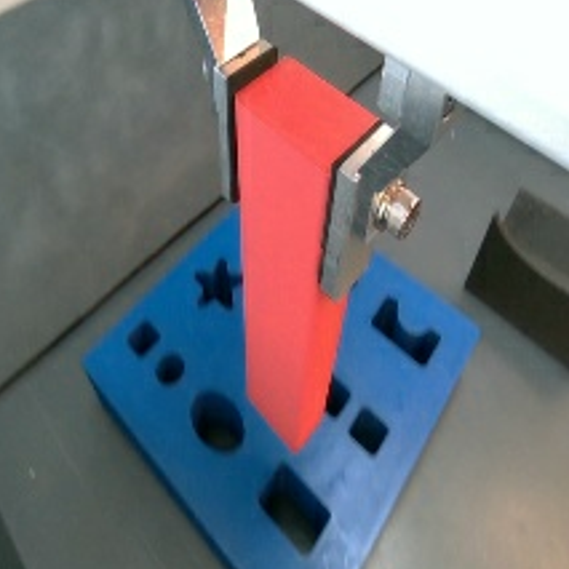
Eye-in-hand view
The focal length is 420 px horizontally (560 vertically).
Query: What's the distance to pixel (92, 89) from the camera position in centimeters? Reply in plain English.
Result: The camera depth at pixel (92, 89) is 39.7 centimetres.
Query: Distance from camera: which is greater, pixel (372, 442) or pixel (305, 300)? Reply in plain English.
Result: Of pixel (372, 442) and pixel (305, 300), the one sitting further away is pixel (372, 442).
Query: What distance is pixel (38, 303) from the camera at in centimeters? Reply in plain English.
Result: From the look of it, pixel (38, 303) is 36.8 centimetres from the camera.
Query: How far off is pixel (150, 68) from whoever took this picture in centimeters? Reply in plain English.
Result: The distance from the camera to pixel (150, 68) is 43.1 centimetres.
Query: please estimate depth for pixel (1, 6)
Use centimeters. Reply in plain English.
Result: The distance between the camera and pixel (1, 6) comes out to 76.9 centimetres.
